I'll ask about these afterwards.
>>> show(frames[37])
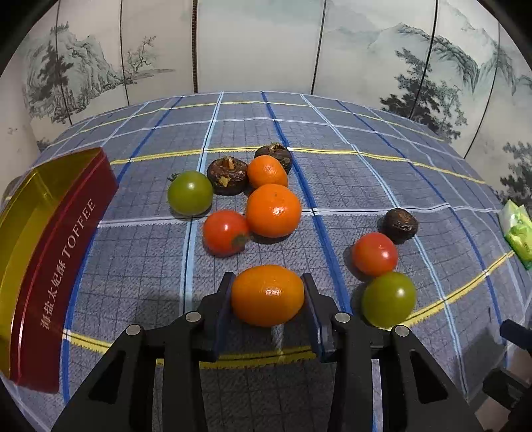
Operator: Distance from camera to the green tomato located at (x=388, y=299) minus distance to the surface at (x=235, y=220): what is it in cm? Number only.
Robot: -3.5
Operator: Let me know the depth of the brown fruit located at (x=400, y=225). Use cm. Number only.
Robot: 15.1
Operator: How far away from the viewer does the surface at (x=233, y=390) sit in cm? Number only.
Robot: 8.5
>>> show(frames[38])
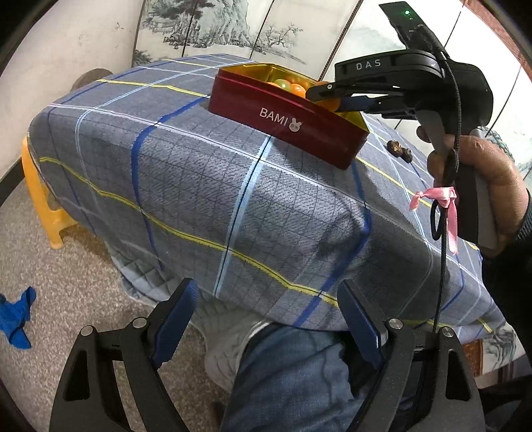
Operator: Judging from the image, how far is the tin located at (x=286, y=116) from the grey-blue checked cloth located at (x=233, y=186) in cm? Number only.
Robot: 9.6
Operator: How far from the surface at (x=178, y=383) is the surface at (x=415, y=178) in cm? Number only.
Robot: 83.7
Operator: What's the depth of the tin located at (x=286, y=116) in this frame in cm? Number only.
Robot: 18.3
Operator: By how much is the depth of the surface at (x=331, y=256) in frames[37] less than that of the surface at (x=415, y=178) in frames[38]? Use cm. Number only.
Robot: 17.6
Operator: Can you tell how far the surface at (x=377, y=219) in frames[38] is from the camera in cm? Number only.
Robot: 17.0
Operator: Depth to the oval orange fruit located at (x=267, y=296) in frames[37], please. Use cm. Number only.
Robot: 9.4
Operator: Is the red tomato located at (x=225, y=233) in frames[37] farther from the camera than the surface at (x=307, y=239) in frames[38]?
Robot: no
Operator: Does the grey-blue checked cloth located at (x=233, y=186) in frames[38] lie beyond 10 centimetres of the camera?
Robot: yes
